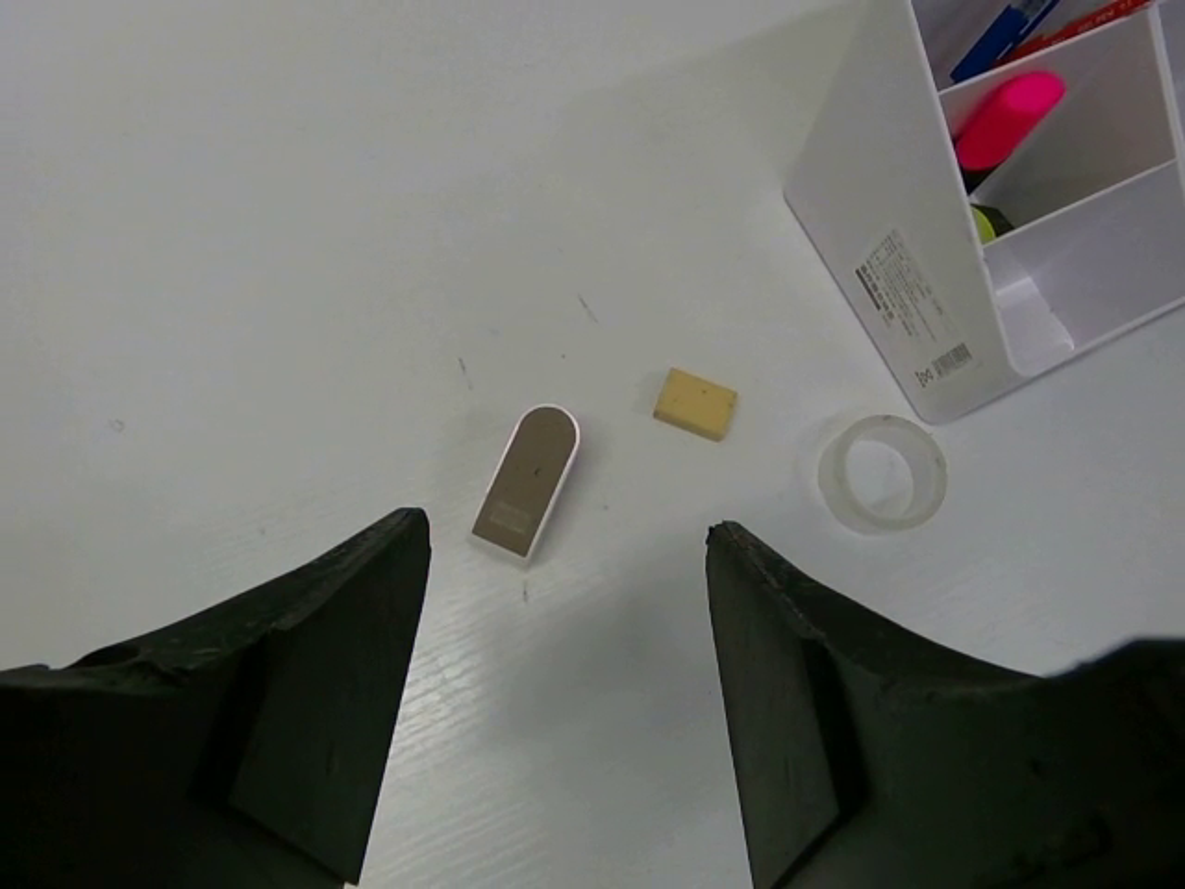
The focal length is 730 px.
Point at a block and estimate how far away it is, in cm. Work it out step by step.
Position in the image: (697, 406)
Edges: (661, 391), (730, 418)
Apparent size = √((730 − 661)² + (418 − 391)²) = 74 px
Physical size ≈ 3.2 cm
Depth = focal length × physical size ÷ apparent size = 730 × 3.2 ÷ 74 = 31.6 cm
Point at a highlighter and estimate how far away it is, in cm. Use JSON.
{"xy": [1022, 102], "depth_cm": 25.7}
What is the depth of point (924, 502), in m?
0.308
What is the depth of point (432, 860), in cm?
27.8
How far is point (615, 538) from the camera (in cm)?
31.4
